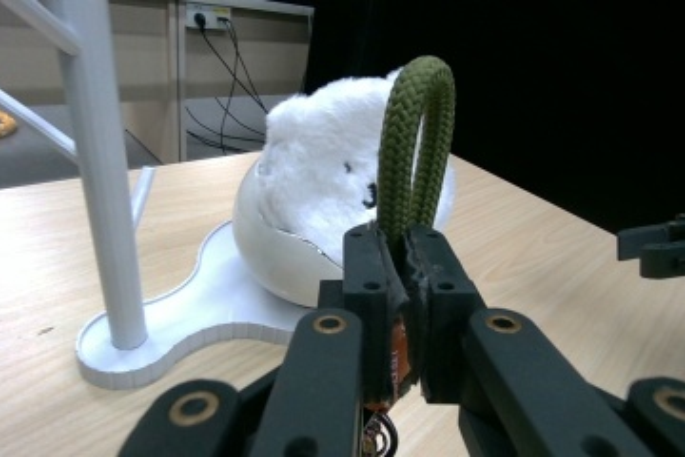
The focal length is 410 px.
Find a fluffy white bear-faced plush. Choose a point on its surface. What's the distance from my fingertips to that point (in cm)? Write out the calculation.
Where the fingertips would meet: pixel (392, 256), depth ~ 11.4 cm
Fluffy white bear-faced plush: pixel (316, 168), depth ~ 26.4 cm
Ahead = object depth - fingertip depth = 26.4 - 11.4 = 15.0 cm
Right of the fingertips ~ -3.6 cm
Down from the fingertips ~ -4.6 cm
Distance = sqrt(ahead**2 + right**2 + down**2) = sqrt(15.0**2 + (-3.6)**2 + (-4.6)**2) = 16.1 cm
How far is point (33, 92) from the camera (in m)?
1.289
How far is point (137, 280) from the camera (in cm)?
23.8
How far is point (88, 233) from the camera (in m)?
0.359
